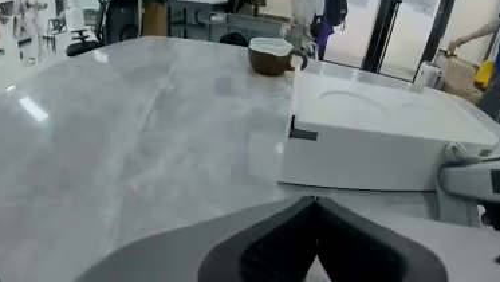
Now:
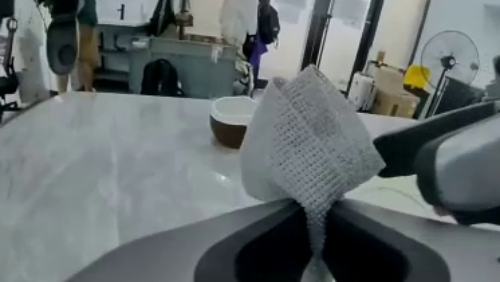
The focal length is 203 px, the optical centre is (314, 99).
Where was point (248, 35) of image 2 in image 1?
[316, 16]
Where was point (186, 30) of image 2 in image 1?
[261, 9]
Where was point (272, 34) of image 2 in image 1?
[340, 16]
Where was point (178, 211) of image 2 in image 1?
[201, 95]
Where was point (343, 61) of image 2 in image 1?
[412, 48]
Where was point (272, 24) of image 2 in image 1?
[340, 7]
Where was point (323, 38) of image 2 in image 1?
[392, 23]
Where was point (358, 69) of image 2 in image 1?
[427, 58]
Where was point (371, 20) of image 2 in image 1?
[444, 9]
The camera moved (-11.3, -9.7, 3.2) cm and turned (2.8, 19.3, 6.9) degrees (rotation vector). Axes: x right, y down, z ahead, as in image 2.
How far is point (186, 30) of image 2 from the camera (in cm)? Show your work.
In image 1: (261, 9)
Lens distortion: too large to triangulate
Depth by eye: about 218.8 cm
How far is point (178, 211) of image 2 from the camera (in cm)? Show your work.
In image 1: (201, 95)
Lens distortion: too large to triangulate
Depth by eye: about 19.5 cm
